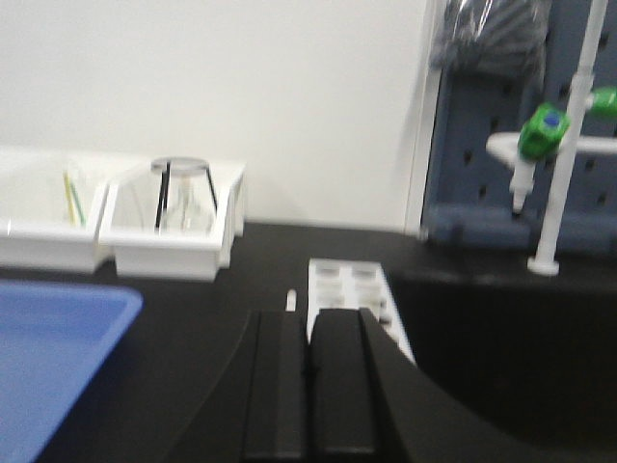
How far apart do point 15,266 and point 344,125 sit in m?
0.541

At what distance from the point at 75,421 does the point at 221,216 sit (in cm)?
29.2

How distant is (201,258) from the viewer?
0.617 m

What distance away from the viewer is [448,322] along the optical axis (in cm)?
69.3

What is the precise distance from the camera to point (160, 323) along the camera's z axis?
520 millimetres

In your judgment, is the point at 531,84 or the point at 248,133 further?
the point at 248,133

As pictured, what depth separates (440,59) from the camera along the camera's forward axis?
710 mm

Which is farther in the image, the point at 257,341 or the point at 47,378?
the point at 47,378

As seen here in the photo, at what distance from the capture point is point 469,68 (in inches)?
28.11

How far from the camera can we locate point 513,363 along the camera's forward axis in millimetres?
705

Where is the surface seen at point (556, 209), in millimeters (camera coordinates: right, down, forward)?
(363, -12, 697)

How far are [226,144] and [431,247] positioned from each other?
1.310 ft

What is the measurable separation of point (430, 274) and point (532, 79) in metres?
0.333

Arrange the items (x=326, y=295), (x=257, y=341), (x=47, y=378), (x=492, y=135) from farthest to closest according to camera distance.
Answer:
(x=492, y=135) → (x=47, y=378) → (x=326, y=295) → (x=257, y=341)

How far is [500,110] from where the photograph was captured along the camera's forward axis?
0.786 meters

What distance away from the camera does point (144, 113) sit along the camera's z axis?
83.9 cm

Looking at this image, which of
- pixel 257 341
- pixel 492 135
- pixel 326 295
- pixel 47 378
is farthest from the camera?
pixel 492 135

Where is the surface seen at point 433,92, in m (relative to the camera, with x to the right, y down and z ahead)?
(0.211, -0.210, 0.797)

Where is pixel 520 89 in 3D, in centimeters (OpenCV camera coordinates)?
(34.5, -20.9, 77.5)

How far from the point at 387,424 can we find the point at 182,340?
0.448m

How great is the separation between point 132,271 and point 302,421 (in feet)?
1.966

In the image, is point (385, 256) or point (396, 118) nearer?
point (385, 256)

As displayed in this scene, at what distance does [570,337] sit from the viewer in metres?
0.691
